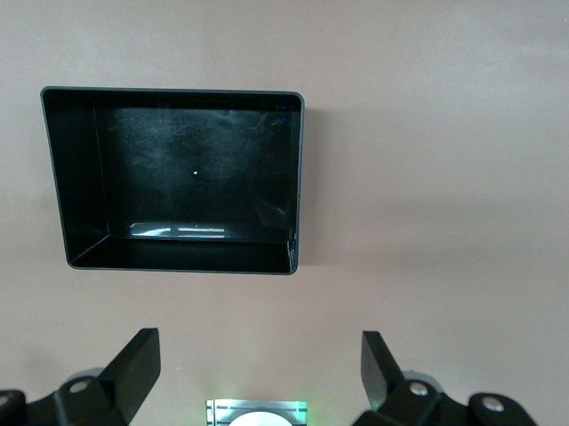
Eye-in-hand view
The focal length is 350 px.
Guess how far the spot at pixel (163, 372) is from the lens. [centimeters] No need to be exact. 64 cm
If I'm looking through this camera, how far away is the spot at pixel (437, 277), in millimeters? 587 mm
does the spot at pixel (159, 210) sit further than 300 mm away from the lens yes
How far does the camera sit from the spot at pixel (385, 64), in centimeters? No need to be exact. 50 cm
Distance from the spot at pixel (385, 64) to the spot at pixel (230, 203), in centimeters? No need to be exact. 31 cm
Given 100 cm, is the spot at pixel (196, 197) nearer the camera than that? yes
